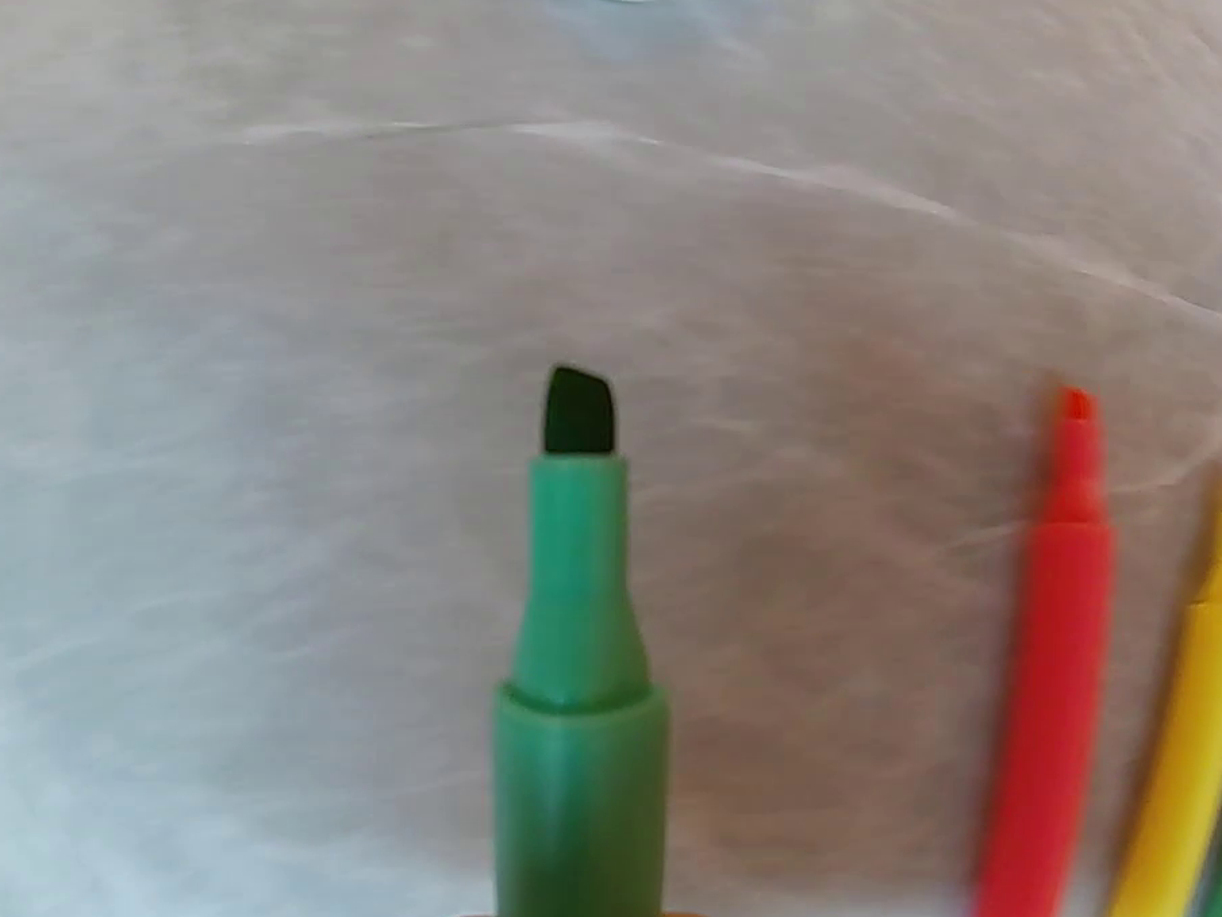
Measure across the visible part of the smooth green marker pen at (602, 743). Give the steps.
Real size: about 1.4 cm
Edge pixels: (495, 743), (667, 743)
Size in the image = 667 - 495 = 172 px
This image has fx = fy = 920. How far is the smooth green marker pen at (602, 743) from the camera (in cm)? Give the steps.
Distance from the camera = focal length * real size / size in the image = 920 * 1.4 / 172 = 7.5 cm
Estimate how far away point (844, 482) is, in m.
0.150
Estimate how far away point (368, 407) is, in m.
0.155
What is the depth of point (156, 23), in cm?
17.4
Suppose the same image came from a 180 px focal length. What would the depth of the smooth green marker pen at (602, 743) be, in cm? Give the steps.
Distance from the camera = focal length * real size / size in the image = 180 * 1.4 / 172 = 1.5 cm
